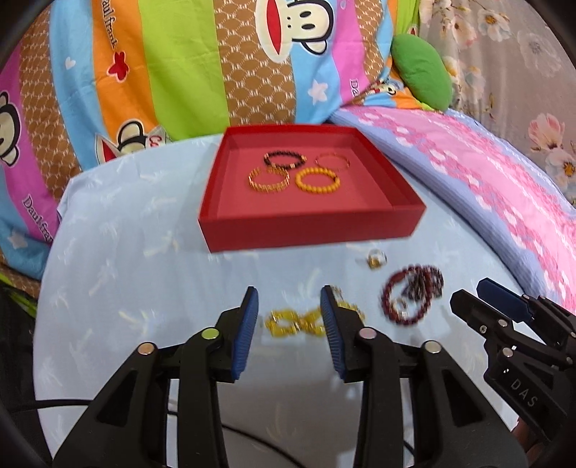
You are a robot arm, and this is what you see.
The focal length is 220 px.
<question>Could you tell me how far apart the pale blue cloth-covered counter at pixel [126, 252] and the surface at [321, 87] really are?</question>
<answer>48.4cm</answer>
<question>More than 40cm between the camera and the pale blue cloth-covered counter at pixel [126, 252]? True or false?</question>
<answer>false</answer>
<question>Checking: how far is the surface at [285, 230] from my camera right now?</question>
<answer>21.1cm</answer>
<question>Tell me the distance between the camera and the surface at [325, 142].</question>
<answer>38.8cm</answer>
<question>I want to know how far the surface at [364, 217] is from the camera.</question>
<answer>20.9cm</answer>
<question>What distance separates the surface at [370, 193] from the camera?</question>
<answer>30.5cm</answer>
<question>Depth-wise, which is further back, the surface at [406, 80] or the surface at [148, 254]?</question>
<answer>the surface at [406, 80]</answer>
